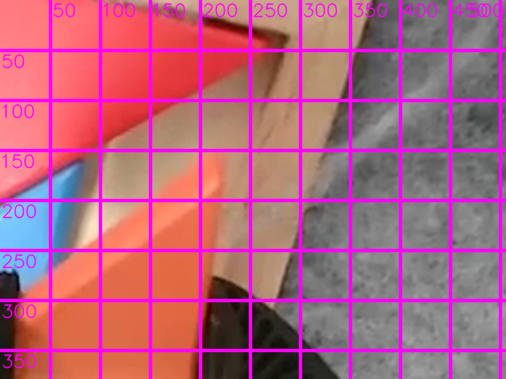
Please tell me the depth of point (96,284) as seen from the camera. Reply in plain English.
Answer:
Relative to the camera, point (96,284) sits at a depth of 4.6 inches.
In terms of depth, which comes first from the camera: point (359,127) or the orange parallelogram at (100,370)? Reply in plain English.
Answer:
Looking at point (359,127) and the orange parallelogram at (100,370), what sits nearer the lens is the orange parallelogram at (100,370).
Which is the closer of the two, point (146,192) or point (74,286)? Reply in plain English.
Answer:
Depth-wise, of point (146,192) and point (74,286), the nearer is point (74,286).
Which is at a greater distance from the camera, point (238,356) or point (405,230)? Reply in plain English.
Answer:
Comparing point (405,230) and point (238,356), the more distant object is point (405,230).
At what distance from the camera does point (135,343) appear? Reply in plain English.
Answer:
The camera sees point (135,343) at a depth of 4.8 inches.
